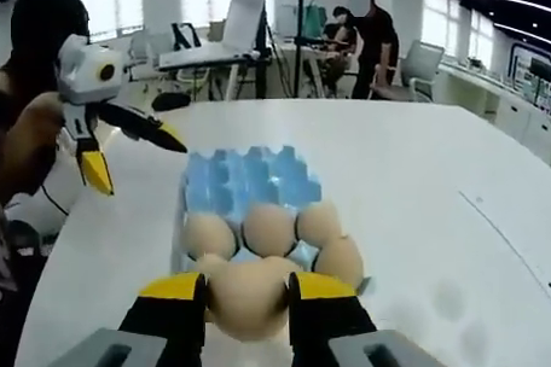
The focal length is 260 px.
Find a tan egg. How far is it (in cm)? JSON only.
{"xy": [268, 223], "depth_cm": 20.3}
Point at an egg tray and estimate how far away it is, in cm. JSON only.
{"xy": [227, 181], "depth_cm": 27.4}
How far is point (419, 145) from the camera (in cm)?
44.8
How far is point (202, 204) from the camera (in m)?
0.261
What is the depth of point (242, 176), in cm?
30.4
